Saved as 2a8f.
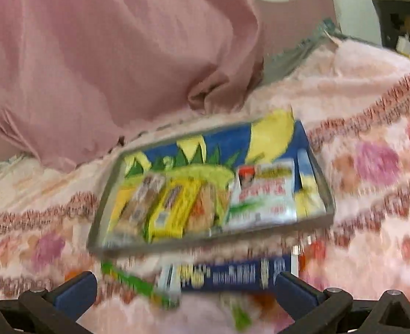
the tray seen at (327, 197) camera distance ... 13.4 inches
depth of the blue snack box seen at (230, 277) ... 11.3 inches
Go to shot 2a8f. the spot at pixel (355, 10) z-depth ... 30.2 inches
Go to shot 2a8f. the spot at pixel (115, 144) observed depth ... 31.3 inches
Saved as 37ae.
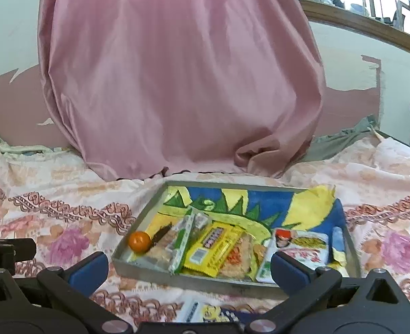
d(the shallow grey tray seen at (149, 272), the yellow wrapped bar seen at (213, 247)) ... 3.8 inches
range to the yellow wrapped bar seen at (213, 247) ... 13.4 inches
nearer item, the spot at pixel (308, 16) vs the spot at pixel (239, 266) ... The spot at pixel (239, 266)
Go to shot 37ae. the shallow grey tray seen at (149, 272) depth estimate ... 12.3 inches
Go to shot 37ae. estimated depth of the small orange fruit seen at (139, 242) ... 14.1 inches
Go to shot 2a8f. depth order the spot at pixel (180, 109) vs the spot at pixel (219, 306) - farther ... The spot at pixel (180, 109)
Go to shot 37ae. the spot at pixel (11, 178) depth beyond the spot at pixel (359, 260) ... 10.2 inches
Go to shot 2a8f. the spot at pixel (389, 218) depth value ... 12.0 inches
